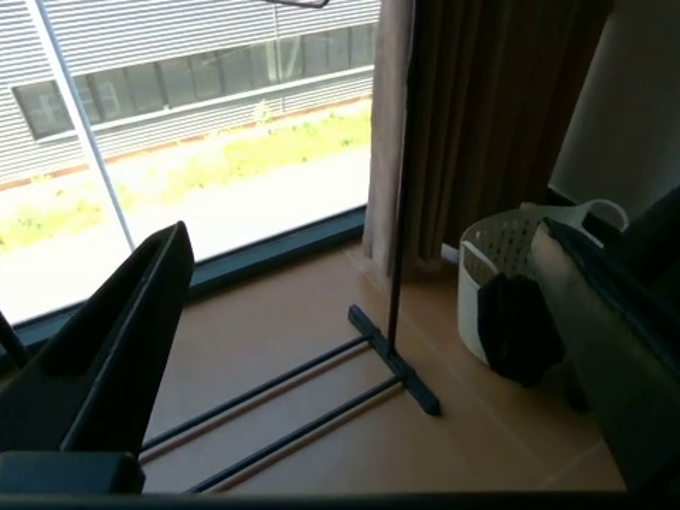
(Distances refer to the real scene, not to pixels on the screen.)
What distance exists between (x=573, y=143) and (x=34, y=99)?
1.745 m

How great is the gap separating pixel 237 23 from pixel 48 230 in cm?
76.6

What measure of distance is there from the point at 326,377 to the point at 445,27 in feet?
3.179

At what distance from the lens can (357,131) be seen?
156.0 centimetres

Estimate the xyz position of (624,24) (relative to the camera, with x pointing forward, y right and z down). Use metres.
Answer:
(1.467, 0.895, -0.727)

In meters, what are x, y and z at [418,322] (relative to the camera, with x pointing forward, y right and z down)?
(1.416, 0.239, 0.205)

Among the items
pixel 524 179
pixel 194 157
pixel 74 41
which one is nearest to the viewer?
pixel 74 41

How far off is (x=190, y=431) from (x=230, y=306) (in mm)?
409

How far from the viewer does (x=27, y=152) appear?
1139 millimetres

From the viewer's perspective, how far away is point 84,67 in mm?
1091

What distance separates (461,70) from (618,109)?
0.677 meters

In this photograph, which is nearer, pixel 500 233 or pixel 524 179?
pixel 500 233

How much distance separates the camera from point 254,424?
45.70 inches

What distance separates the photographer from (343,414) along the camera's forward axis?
1.189 metres

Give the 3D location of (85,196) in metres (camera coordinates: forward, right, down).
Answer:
(1.268, -0.706, -0.163)

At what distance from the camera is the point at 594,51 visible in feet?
4.948

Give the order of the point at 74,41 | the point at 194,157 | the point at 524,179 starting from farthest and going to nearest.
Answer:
the point at 524,179, the point at 194,157, the point at 74,41

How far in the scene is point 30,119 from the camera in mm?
1101

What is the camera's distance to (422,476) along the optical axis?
3.523 ft

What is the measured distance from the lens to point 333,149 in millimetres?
1563

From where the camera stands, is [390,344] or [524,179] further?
[524,179]

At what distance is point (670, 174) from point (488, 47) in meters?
0.744

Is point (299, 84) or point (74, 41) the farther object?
point (299, 84)
